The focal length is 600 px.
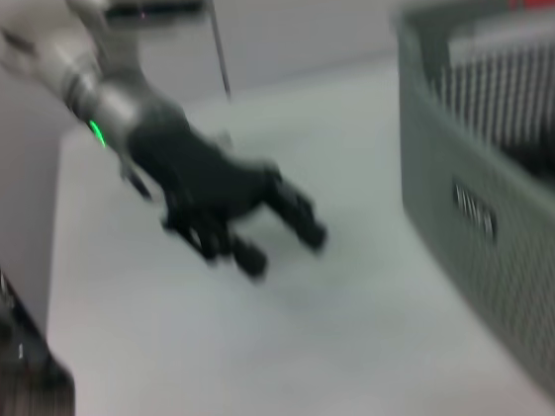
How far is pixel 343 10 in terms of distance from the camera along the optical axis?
812 mm

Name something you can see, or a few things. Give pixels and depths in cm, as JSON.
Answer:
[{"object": "bin", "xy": [496, 227], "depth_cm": 38.5}]

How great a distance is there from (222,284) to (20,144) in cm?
43.1

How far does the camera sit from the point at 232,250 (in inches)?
16.50

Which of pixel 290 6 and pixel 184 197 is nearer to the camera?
pixel 184 197

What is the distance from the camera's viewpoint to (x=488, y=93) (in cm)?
56.9

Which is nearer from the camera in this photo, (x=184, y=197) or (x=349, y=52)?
(x=184, y=197)

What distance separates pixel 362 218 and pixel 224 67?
338mm

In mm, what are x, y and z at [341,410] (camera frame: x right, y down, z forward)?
(46, 144, 424)

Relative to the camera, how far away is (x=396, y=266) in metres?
0.538

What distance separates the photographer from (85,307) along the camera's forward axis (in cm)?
54.9

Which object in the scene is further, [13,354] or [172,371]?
[13,354]

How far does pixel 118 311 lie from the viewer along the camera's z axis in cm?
53.9

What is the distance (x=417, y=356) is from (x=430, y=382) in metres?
0.026

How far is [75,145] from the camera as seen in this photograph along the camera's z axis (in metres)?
0.802

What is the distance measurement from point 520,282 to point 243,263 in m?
0.181

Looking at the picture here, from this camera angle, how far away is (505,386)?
0.422 metres

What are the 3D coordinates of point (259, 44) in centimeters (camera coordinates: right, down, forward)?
(-2.4, -22.0, 81.4)
